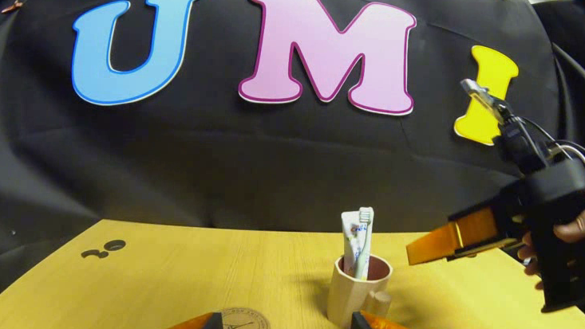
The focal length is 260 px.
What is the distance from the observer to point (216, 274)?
383 mm

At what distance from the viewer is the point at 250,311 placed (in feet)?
0.960

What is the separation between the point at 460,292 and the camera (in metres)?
0.366

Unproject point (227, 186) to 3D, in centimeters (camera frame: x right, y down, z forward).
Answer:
(-14.2, 5.1, 54.7)

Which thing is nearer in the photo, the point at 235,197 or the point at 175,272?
the point at 175,272

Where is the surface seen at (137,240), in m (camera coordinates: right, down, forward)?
(-0.341, 0.174, 0.462)

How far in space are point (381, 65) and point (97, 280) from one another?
71.4 centimetres

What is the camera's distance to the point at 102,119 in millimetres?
437

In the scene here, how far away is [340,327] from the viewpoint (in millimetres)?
268

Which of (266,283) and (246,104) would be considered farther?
(246,104)

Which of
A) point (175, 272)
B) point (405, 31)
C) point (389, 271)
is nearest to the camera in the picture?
point (389, 271)

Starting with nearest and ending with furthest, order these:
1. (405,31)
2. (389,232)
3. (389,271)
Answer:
(389,271) → (405,31) → (389,232)

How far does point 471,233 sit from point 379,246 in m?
0.377

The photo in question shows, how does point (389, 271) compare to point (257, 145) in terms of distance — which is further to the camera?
point (257, 145)

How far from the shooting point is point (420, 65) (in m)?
0.487

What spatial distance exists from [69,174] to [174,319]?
0.492 metres

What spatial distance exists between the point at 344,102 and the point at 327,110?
4.0cm

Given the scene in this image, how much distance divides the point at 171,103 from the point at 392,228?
61.2cm

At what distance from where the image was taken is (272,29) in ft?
1.448

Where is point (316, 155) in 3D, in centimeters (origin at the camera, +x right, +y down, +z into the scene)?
(5.1, -2.2, 54.1)

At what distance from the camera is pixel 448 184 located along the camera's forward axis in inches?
22.79

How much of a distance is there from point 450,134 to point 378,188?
0.798ft

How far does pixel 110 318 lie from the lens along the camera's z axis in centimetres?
22.4
